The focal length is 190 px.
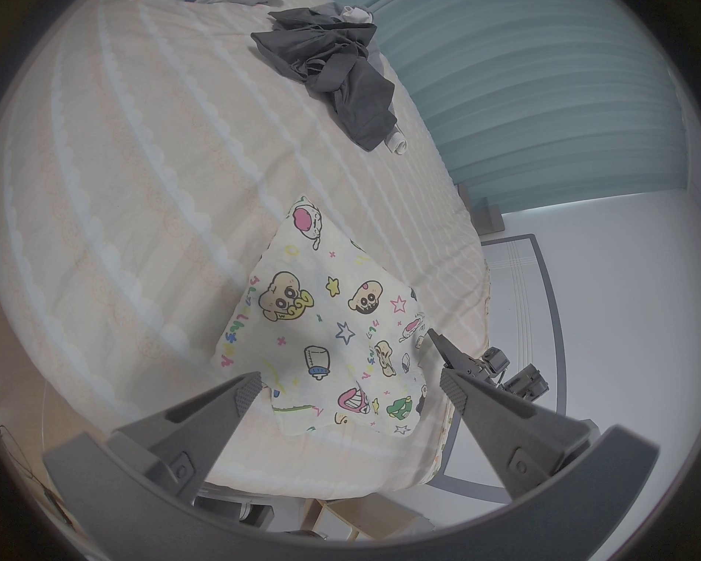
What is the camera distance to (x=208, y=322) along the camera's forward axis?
0.443ft

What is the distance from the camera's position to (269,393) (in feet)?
0.535

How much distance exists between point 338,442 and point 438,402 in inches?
15.57

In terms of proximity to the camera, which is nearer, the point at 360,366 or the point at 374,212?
the point at 360,366

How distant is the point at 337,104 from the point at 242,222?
262 millimetres

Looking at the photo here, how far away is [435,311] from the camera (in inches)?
18.50

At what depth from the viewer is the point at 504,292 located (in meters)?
0.886

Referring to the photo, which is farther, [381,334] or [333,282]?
[381,334]

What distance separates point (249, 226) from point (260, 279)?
56 mm

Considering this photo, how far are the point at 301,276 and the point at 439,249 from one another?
52.3cm

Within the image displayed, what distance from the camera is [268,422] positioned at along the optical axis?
6.16 inches

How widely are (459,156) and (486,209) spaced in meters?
0.472

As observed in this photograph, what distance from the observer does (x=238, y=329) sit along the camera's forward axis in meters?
0.140

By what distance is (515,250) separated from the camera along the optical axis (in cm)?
100.7

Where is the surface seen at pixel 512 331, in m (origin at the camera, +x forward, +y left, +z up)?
(0.723, -0.766, -0.243)

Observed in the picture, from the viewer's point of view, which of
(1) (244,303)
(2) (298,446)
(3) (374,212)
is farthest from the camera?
(3) (374,212)

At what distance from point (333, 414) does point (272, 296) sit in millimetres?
156

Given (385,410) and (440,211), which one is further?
(440,211)

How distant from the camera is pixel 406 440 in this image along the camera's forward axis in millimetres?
334

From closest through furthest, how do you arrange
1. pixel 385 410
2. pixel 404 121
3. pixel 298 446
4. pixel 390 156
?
1. pixel 298 446
2. pixel 385 410
3. pixel 390 156
4. pixel 404 121

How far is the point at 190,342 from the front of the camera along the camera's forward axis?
0.122 meters

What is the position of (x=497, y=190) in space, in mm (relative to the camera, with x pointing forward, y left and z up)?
(1215, -1180, 718)

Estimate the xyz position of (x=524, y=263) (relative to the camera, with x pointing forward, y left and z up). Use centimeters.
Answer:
(91.0, -105.1, 10.1)
